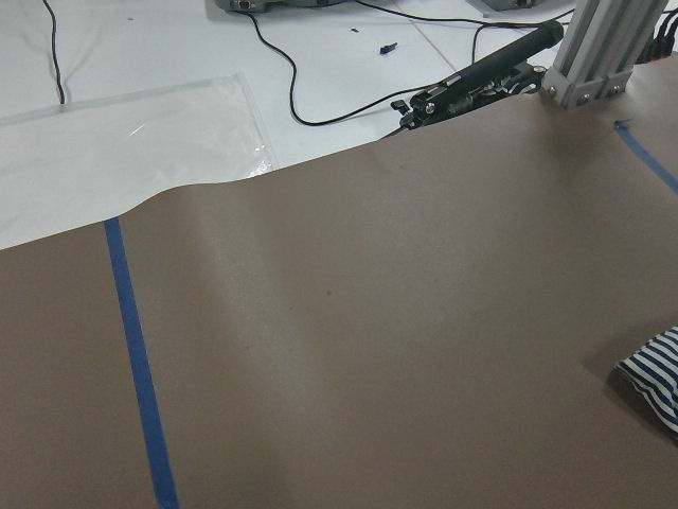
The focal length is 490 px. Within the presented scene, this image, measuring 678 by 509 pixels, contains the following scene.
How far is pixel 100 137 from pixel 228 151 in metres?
0.146

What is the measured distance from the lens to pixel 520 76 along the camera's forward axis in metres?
0.566

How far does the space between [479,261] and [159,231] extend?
22.1 cm

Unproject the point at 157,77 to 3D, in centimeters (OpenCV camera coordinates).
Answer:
(-22.6, -22.3, 61.2)

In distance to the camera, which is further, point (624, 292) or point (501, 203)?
point (501, 203)

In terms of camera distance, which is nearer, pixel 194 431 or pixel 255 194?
pixel 194 431

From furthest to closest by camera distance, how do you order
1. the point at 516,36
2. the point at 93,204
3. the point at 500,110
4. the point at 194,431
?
the point at 516,36, the point at 93,204, the point at 500,110, the point at 194,431

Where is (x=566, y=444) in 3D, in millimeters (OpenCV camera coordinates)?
(122, 101, 265)

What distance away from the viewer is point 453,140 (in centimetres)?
39.8

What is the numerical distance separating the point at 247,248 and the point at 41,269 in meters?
0.136

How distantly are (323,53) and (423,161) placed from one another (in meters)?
0.336

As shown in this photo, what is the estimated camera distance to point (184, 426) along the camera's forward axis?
0.270 meters

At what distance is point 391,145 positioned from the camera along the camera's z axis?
0.394m

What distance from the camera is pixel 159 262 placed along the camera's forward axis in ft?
1.084

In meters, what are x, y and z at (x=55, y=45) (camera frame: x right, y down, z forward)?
(-0.376, -0.281, 0.649)

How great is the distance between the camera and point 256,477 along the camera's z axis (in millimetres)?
256

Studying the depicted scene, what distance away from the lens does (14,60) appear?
628 millimetres

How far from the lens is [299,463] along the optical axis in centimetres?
26.0

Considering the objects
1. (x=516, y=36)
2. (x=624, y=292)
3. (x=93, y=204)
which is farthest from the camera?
(x=516, y=36)

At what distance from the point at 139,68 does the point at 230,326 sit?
464 mm

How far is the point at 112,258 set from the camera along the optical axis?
333 millimetres

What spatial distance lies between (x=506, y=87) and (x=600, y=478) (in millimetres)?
428

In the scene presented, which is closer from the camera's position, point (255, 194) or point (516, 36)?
point (255, 194)
